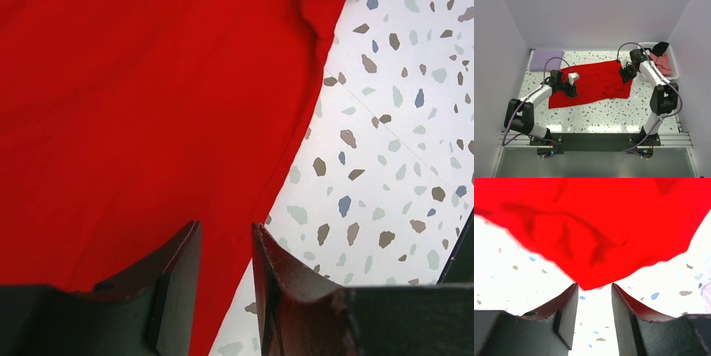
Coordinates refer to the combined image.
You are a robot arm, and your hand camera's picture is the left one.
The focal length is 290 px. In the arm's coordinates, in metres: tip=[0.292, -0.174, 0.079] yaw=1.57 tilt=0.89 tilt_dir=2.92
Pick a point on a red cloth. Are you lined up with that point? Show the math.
Red cloth: at (148, 111)
Going straight down, the gripper lands at: (205, 214)
Gap right in the picture ≈ -0.041 m
Gap up in the picture ≈ 0.072 m
Picture right, in the arm's axes = (cos(yaw), sin(yaw)) = (cos(1.57), sin(1.57)) = (0.001, 1.000)
Picture up, in the arm's axes = (-sin(yaw), cos(yaw)) = (-1.000, 0.001)
Move = gap right · picture right + gap up · picture up = -0.041 · (0.001, 1.000) + 0.072 · (-1.000, 0.001) = (-0.072, -0.041) m
Goal = tip + move = (0.292, -0.174) + (-0.072, -0.041) = (0.220, -0.215) m
Length of the move = √((-0.072)² + (-0.041)²) = 0.083 m
Lined up (within 0.02 m)? 0.083 ≥ 0.02, so no
